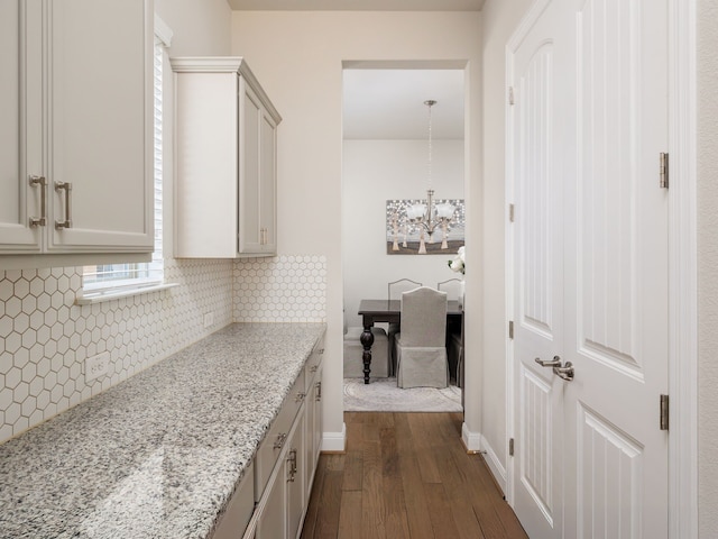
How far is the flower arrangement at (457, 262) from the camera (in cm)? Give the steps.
Edge pixels: (464, 245), (464, 275)
Physical span ~ 24.7 cm
Apparent span = 275 - 245 = 30 px
Focal length ~ 470 px
Depth = focal length * physical span / apparent span = 470 * 24.7 / 30 = 387.0 cm
